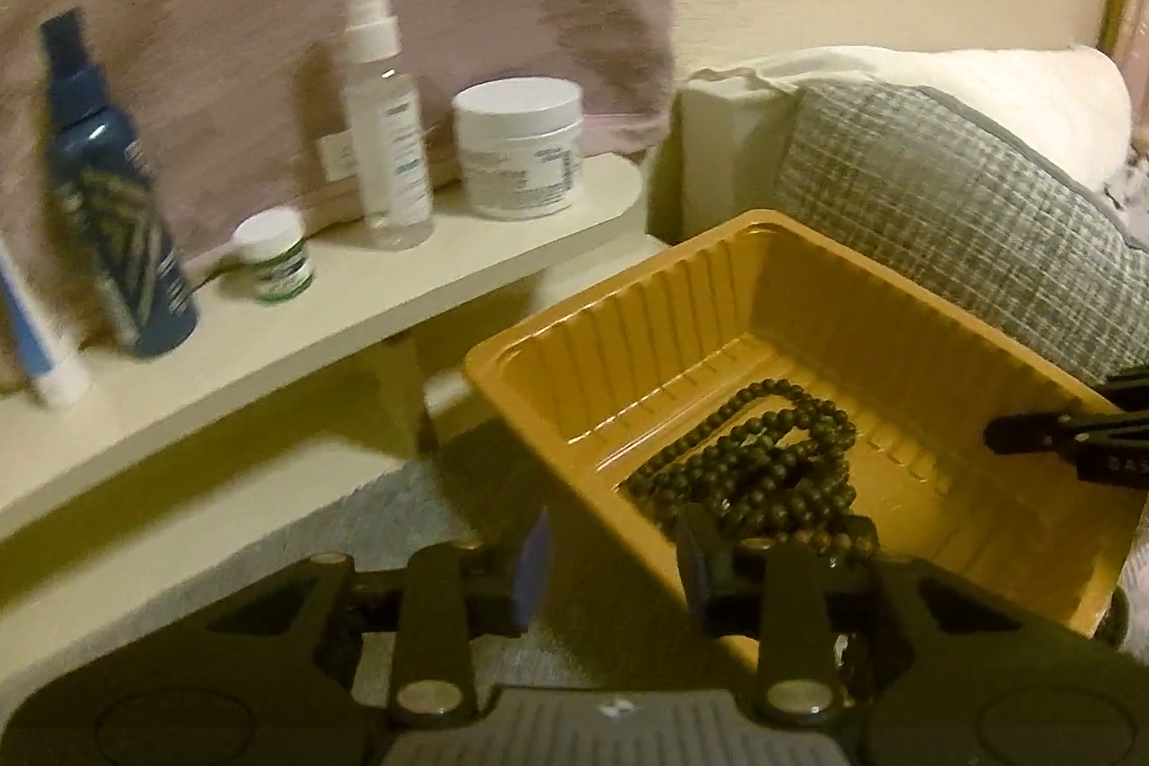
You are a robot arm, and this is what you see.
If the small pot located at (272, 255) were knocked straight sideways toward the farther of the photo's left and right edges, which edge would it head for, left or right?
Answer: right
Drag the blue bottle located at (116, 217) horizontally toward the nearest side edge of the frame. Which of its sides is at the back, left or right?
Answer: right
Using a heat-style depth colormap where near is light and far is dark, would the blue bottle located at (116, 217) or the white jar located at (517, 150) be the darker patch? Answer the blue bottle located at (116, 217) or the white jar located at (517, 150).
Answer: the white jar
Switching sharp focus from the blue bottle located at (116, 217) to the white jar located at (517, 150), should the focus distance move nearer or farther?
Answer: farther
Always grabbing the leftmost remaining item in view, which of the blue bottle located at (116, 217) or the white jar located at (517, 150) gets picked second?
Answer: the white jar
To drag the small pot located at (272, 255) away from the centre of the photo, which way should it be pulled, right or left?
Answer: left
